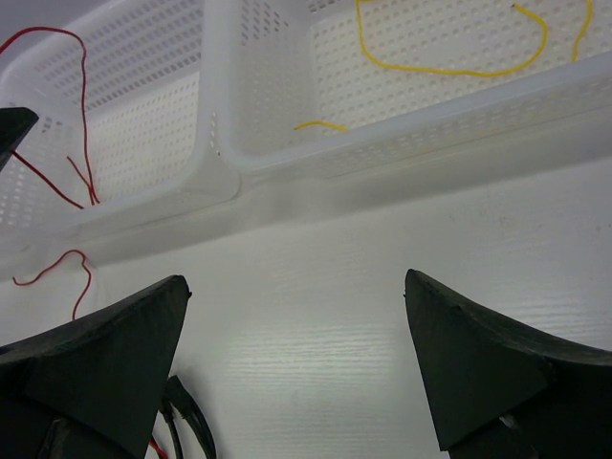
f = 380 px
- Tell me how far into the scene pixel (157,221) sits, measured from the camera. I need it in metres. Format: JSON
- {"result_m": 0.430}
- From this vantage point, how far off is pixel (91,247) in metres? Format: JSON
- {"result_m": 0.471}
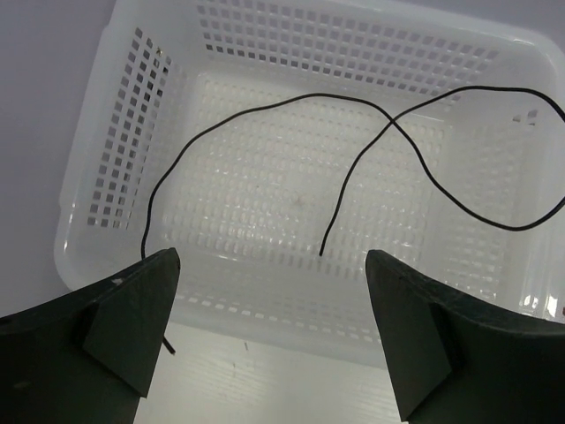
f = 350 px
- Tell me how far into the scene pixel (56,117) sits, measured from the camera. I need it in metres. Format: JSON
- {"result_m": 0.334}
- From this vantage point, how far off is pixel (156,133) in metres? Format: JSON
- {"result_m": 0.325}
